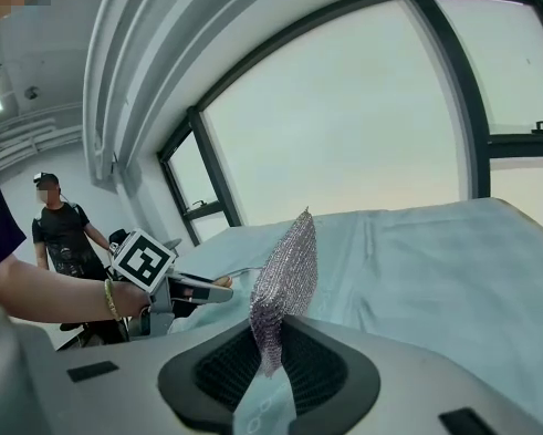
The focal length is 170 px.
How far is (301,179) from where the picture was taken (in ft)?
3.533

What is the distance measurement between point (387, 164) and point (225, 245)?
3.025 feet

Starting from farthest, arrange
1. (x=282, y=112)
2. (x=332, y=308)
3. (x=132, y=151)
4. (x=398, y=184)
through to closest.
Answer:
1. (x=132, y=151)
2. (x=282, y=112)
3. (x=398, y=184)
4. (x=332, y=308)

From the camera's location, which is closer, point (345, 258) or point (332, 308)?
point (332, 308)

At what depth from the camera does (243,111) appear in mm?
1119

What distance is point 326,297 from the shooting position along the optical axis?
0.868 ft

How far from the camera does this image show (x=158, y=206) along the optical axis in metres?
1.837

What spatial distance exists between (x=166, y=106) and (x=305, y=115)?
107.0 centimetres

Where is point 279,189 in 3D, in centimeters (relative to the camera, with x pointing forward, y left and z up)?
(120.0, -5.5, 20.0)

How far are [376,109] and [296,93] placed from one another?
457 millimetres

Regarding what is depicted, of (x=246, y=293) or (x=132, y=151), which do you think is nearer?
(x=246, y=293)

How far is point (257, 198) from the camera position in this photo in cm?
135.0

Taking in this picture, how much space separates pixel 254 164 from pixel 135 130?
1.497 m

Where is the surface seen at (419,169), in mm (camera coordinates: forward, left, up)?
(672, -743, 257)

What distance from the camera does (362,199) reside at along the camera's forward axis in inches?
35.45

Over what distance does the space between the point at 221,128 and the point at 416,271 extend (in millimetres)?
1501

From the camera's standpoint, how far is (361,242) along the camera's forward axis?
0.392 metres

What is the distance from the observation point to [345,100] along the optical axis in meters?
0.759

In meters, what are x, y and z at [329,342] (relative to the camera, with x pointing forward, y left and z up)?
(0.059, -0.026, -0.054)

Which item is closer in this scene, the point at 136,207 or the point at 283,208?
the point at 283,208

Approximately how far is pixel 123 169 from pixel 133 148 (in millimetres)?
636

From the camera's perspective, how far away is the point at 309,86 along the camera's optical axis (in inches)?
32.66

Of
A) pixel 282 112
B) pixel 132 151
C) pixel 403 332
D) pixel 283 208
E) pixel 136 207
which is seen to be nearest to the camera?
pixel 403 332
